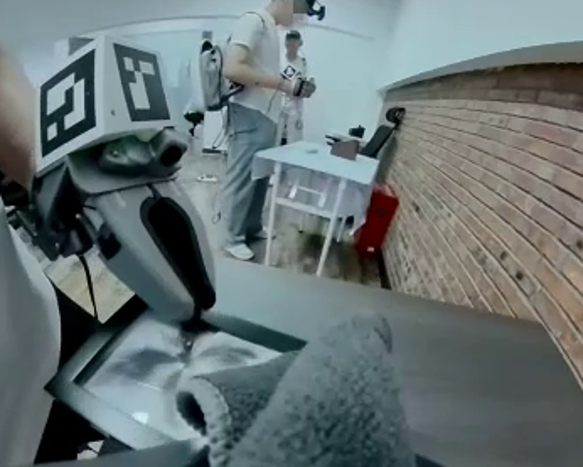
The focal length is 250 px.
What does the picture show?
A wide-angle view of a room shows a gripper device with black-and-white square markers, a fuzzy grey cloth in front, and people standing in the background.
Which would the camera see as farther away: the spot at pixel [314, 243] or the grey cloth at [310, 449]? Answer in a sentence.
Of the spot at pixel [314, 243] and the grey cloth at [310, 449], the one with the larger depth is the spot at pixel [314, 243].
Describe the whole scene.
In the foreground, a fuzzy grey cloth and a grey device topped with black-and-white markers are at a dark surface. Behind them, a person wearing a backpack and something on their head stands by a small white table, with another person in a cap farther back. A brick wall runs along the right side, and a red object sits on the floor near the table.
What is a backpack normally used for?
It is used for carrying belongings on a person's back.
